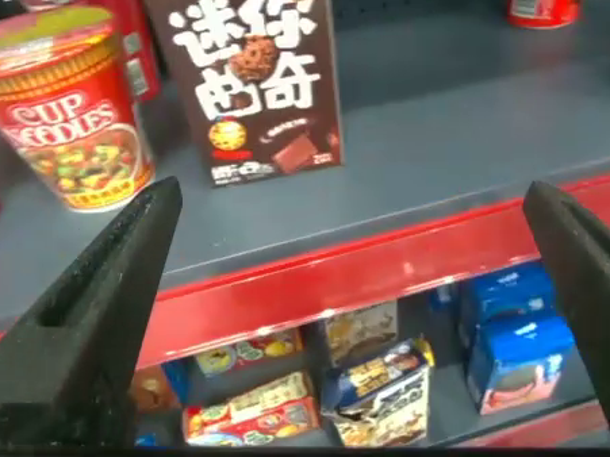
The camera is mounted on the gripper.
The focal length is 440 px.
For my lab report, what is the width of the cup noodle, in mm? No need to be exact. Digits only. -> 82
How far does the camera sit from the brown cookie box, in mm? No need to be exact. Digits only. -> 235
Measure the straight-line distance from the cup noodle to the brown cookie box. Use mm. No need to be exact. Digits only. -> 103
